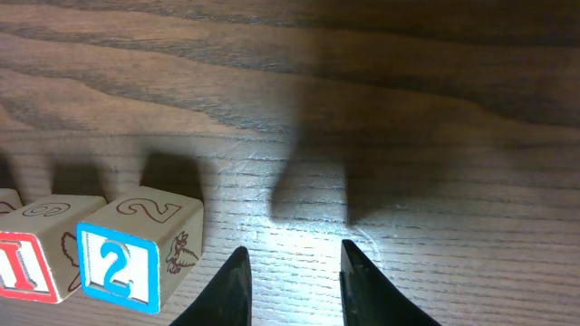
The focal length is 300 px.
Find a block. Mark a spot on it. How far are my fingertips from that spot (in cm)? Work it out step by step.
Where the fingertips would meet: at (286, 269), depth: about 9.5 cm
Block: at (140, 235), depth: about 8.9 cm
Ahead = object depth - fingertip depth = 8.9 - 9.5 = -0.6 cm
Right of the fingertips: about -4.5 cm
Down from the fingertips: about -1.2 cm
Distance = sqrt(ahead^2 + right^2 + down^2) = sqrt((-0.6)^2 + (-4.5)^2 + (-1.2)^2) = 4.7 cm
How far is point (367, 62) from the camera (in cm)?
8.9
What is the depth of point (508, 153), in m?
0.09
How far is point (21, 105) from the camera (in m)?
0.12
